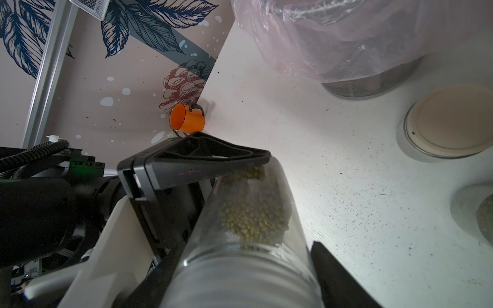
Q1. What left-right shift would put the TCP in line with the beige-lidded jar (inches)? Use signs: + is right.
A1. 9.3

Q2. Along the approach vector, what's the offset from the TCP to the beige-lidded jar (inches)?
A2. 5.3

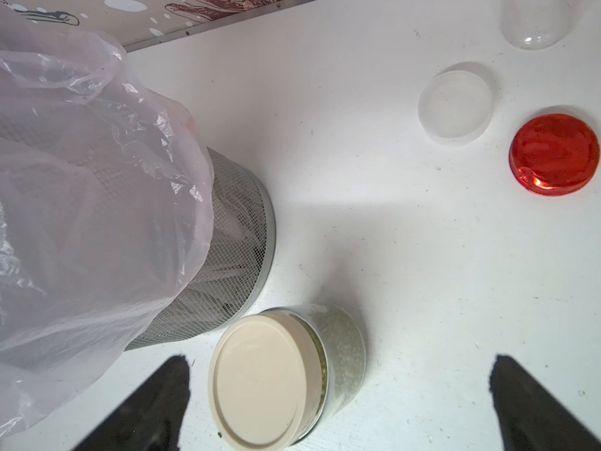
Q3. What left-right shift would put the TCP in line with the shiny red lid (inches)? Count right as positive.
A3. 6.9

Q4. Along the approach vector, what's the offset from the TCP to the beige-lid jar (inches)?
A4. 3.3

